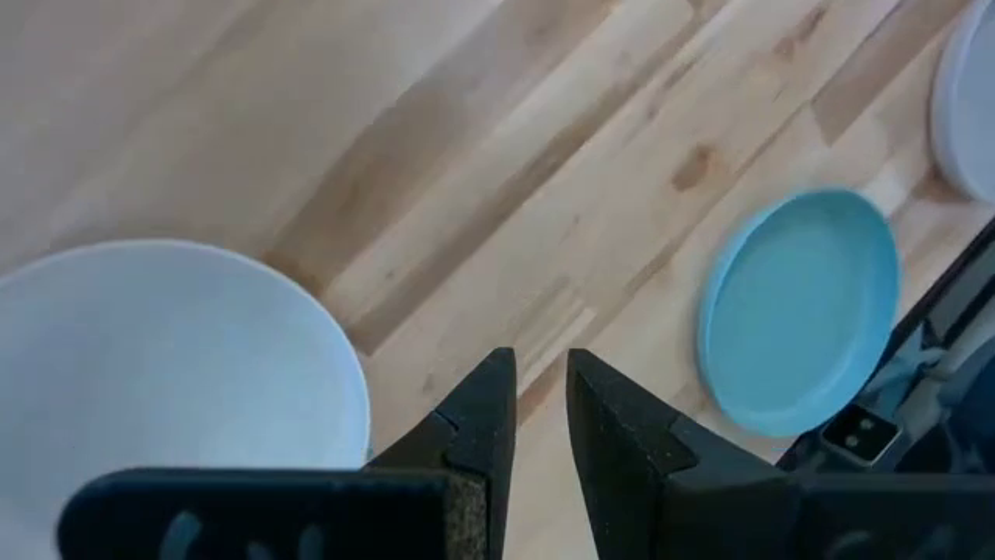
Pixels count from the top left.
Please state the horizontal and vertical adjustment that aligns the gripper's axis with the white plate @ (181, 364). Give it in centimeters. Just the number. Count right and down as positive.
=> (-16.8, 6.5)
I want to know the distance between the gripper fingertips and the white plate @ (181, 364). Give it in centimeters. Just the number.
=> 21.6
